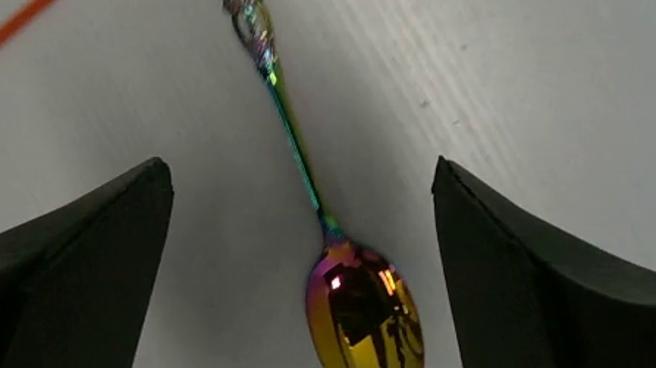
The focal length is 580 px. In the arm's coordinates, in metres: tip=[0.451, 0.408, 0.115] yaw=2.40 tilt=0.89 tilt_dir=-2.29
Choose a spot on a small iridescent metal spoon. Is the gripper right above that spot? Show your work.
Small iridescent metal spoon: pixel (292, 142)
Going straight down, the gripper lands at: (314, 148)
Offset right in the image ≈ -0.009 m
Offset up in the image ≈ 0.003 m
Image right, in the arm's axes = (cos(yaw), sin(yaw)) = (cos(2.40), sin(2.40)) = (-0.737, 0.675)
Image up, in the arm's axes = (-sin(yaw), cos(yaw)) = (-0.675, -0.737)
Move = offset right · image right + offset up · image up = -0.009 · (-0.737, 0.675) + 0.003 · (-0.675, -0.737) = (0.005, -0.008) m
Target = tip + move = (0.451, 0.408) + (0.005, -0.008) = (0.456, 0.400) m
Length of the move = √(0.005² + (-0.008)²) = 0.009 m
Lined up (within 0.02 m)? 0.009 < 0.02, so yes
